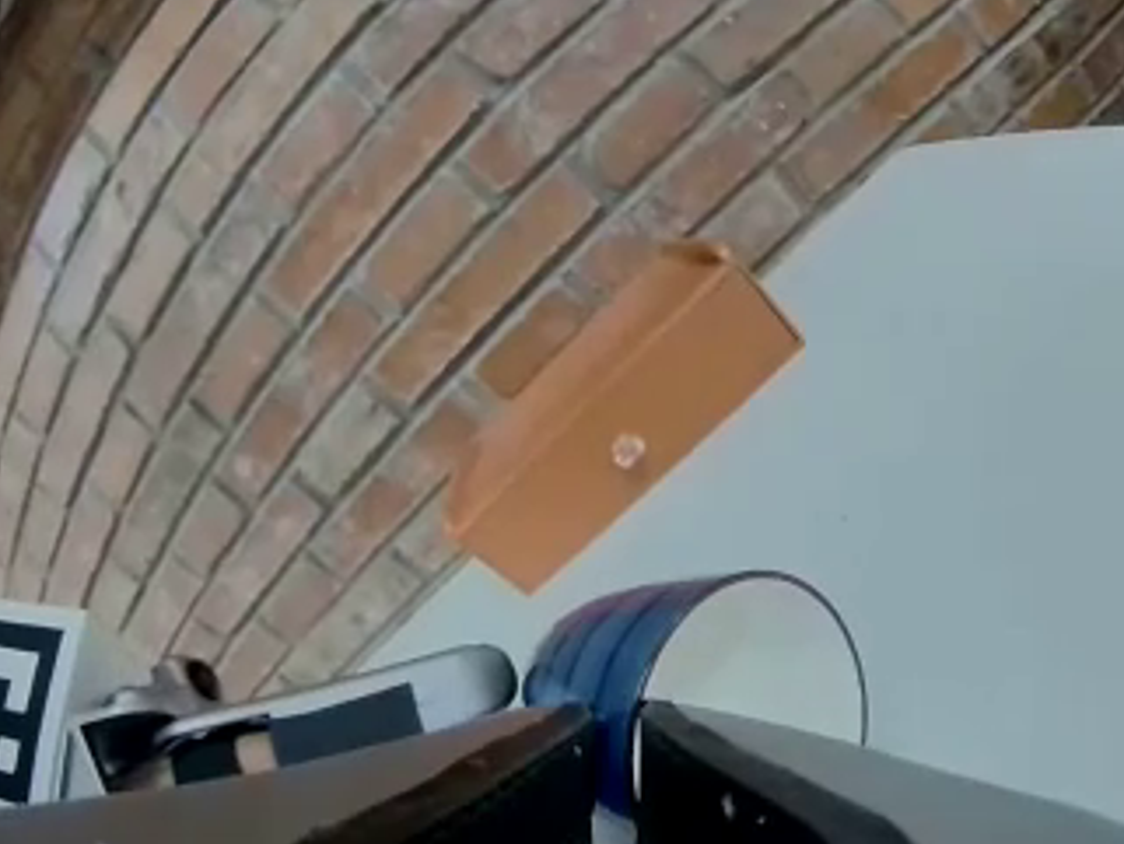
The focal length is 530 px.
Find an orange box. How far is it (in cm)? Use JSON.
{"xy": [688, 341], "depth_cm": 28.9}
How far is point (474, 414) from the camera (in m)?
0.441
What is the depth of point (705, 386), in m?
0.300
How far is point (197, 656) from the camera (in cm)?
51.7
